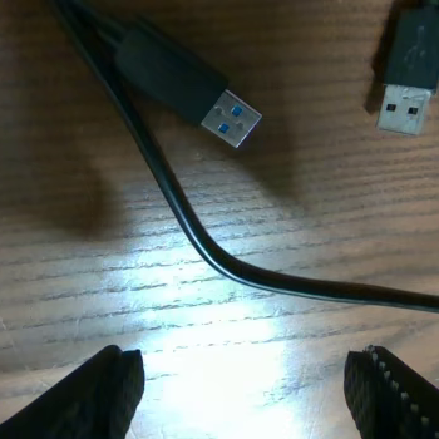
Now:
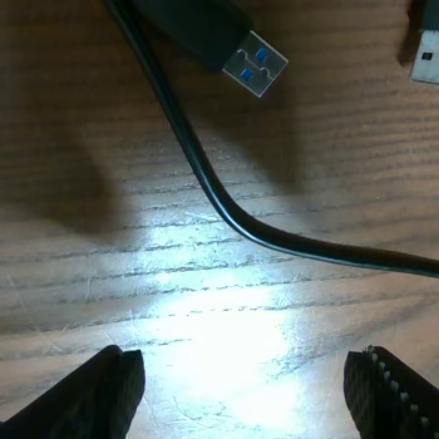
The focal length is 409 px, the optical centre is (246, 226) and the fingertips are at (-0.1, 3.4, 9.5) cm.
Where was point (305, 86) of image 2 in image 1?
[279, 135]
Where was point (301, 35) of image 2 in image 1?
[274, 89]
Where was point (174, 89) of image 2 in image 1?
[157, 140]
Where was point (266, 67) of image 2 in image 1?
[241, 121]
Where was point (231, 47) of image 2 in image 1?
[208, 104]
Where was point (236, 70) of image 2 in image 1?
[214, 124]
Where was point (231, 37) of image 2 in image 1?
[208, 95]
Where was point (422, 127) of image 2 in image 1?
[391, 168]
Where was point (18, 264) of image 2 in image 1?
[9, 306]
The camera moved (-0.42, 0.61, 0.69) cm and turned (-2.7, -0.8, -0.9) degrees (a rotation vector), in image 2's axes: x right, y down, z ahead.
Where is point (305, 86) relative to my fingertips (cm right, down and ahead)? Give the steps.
In image 1: (279, 135)
Lens distortion: small
Corrected for the turn = (279, 135) rotated by (2.7, 0.8, 0.9) degrees = (287, 115)
Parallax in y = 115 - 86 = 29 px
Pixels from centre = 115 - 226 = -111 px
Depth = (focal length × move down - pixels from centre × move ahead) / parallax = (409 × 0.61 - (-111) × 0.69) / 29 = (249.49 - (-76.59)) / 29 = 326.08 / 29 = 11.2 cm
Right of the camera = (x - centre x) × depth / focal length = (305 - 246) × 11.2 / 409 = 1.6 cm
Down from the camera = (y - centre y) × depth / focal length = (86 - 226) × 11.2 / 409 = -3.8 cm
Offset = (right, down, depth) - fingertips = (1.6, -3.8, 11.2) - (-0.1, 3.4, 9.5) = (1.7, -7.2, 1.7) cm
Between the fingers? no
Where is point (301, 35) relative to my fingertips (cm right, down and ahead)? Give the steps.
In image 1: (274, 89)
Lens distortion: small
Corrected for the turn = (274, 89) rotated by (2.7, 0.8, 0.9) degrees = (283, 68)
Parallax in y = 68 - 35 = 33 px
Pixels from centre = 68 - 226 = -158 px
Depth = (focal length × move down - pixels from centre × move ahead) / parallax = (409 × 0.61 - (-158) × 0.69) / 33 = (249.49 - (-109.02)) / 33 = 358.51 / 33 = 10.9 cm
Right of the camera = (x - centre x) × depth / focal length = (301 - 246) × 10.9 / 409 = 1.5 cm
Down from the camera = (y - centre y) × depth / focal length = (35 - 226) × 10.9 / 409 = -5.1 cm
Offset = (right, down, depth) - fingertips = (1.5, -5.1, 10.9) - (-0.1, 3.4, 9.5) = (1.6, -8.5, 1.4) cm
Between the fingers? no
